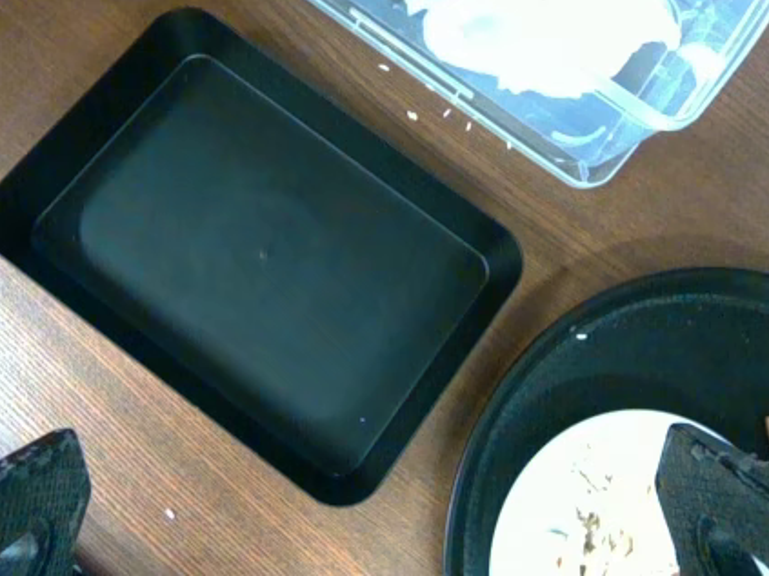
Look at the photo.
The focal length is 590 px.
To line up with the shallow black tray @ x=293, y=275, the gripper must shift left.
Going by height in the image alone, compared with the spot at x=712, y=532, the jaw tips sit higher.
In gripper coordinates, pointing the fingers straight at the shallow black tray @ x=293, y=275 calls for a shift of 5.3 centimetres left and 10.7 centimetres down.
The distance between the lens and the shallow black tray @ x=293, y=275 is 37.4 centimetres.
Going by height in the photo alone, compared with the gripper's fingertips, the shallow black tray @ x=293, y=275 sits higher.
